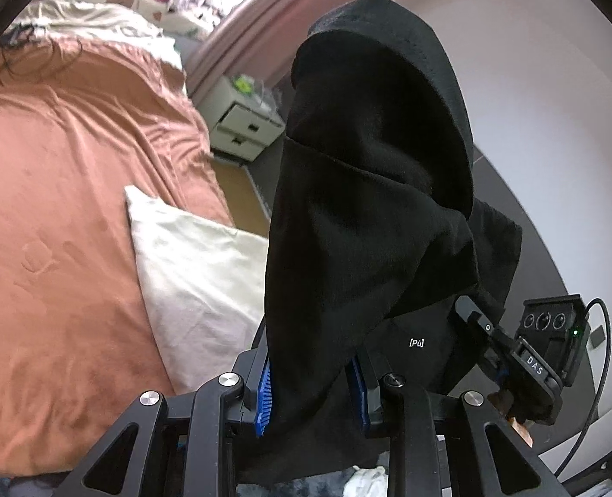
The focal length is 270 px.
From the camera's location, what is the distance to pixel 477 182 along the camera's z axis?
97.7 centimetres

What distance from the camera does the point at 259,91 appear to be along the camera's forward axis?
1.426 metres

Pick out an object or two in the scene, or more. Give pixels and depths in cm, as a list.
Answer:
- black garment (368, 220): 8.8 cm

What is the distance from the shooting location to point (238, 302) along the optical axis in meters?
0.464

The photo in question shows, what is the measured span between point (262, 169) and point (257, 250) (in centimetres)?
126.5

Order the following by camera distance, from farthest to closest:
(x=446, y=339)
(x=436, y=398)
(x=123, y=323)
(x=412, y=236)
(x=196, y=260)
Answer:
(x=196, y=260) > (x=123, y=323) > (x=446, y=339) > (x=412, y=236) > (x=436, y=398)

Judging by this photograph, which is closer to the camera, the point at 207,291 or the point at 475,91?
the point at 207,291

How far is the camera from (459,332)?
19.9 centimetres

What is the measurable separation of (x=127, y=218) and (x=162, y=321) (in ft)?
0.685

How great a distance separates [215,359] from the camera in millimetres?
351

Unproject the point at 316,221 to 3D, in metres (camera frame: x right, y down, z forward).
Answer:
(0.003, -0.009, 0.087)

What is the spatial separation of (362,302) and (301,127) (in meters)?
0.067

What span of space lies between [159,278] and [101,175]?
267 millimetres

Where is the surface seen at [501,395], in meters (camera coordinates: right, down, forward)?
(0.208, 0.152, 0.192)

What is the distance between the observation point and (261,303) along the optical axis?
0.510 m

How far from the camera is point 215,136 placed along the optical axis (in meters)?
1.370

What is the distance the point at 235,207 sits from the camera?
4.739 feet

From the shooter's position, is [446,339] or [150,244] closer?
[446,339]
